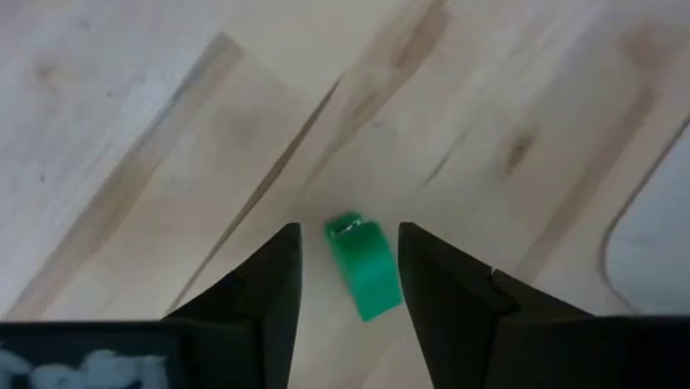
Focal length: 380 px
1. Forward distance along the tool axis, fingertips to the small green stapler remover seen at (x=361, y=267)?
The small green stapler remover seen at (x=361, y=267): 0.6 in.
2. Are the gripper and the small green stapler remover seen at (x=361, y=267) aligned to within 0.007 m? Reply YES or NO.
NO
